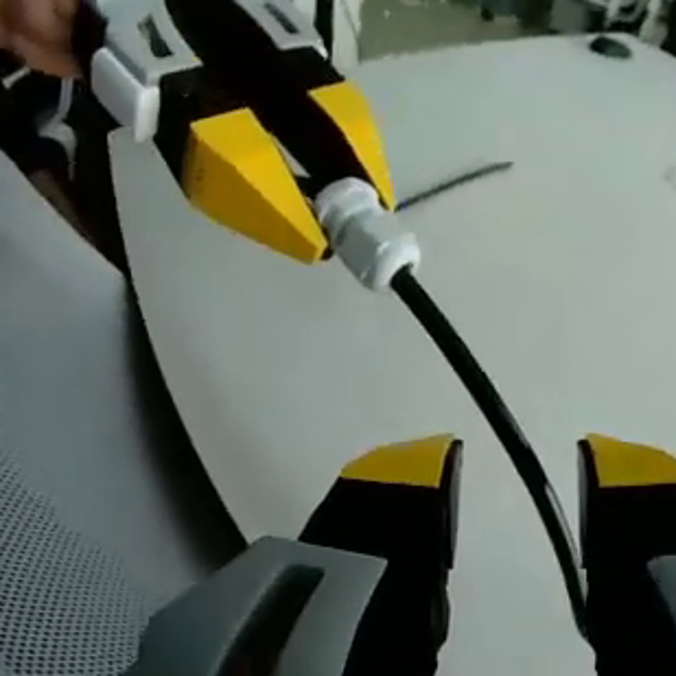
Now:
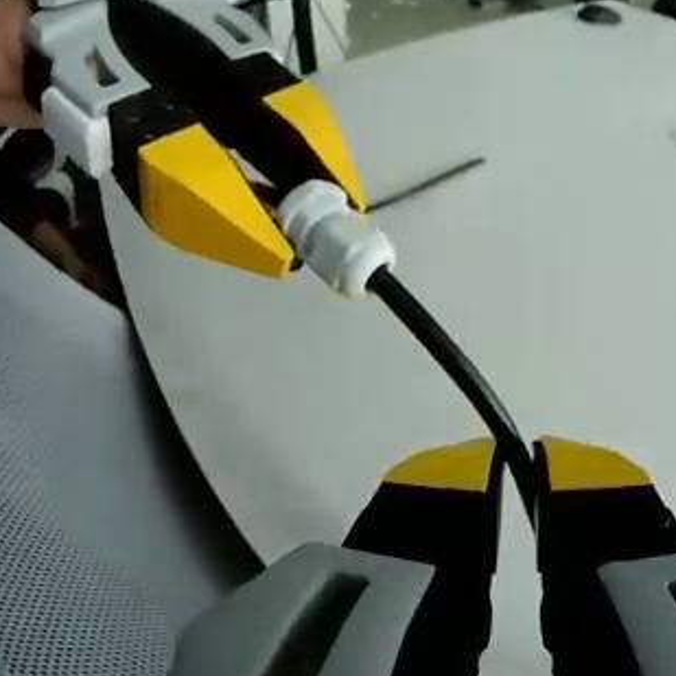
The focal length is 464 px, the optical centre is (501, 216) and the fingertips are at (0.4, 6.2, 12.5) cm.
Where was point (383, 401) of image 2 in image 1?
[375, 391]
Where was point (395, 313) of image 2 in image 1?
[412, 311]
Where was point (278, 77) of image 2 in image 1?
[323, 73]
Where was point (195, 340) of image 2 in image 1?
[196, 312]
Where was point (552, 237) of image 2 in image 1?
[551, 257]
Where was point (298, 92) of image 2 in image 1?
[341, 91]
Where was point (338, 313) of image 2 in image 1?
[342, 301]
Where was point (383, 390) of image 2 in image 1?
[377, 381]
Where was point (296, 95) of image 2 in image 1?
[339, 93]
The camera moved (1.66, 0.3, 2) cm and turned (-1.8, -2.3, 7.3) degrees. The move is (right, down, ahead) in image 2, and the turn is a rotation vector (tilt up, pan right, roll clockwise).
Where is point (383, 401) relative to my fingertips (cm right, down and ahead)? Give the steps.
Match in image 1: (375, 391)
Lens distortion: large, but it has little effect on this depth
With the camera's turn undone = (375, 391) rotated by (1.8, 2.3, -7.3) degrees = (418, 386)
Shift in x = 418 - 383 = 35 px
Pixels from centre = 418 - 501 = -83 px
Depth = (focal length * move right - pixels from centre * move ahead) / shift = (464 * 1.66 - (-83) * 2) / 35 = (770.24 - (-166)) / 35 = 936.24 / 35 = 26.7 cm
Right of the camera: about -7.4 cm
Down from the camera: about 11.6 cm
From the fingertips = (right, down, depth) - fingertips = (-7.4, 11.6, 26.7) - (0.4, 6.2, 12.5) = (-7.8, 5.4, 14.2) cm
Would closing now pinch that exact spot? no
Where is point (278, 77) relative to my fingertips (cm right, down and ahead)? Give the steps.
Match in image 1: (323, 73)
Lens distortion: too large to triangulate
Depth by eye: about 13.2 cm
Right of the camera: about -7.2 cm
Down from the camera: about -4.5 cm
From the fingertips = (right, down, depth) - fingertips = (-7.2, -4.5, 13.2) - (0.4, 6.2, 12.5) = (-7.6, -10.7, 0.7) cm
Would closing now pinch that exact spot? no
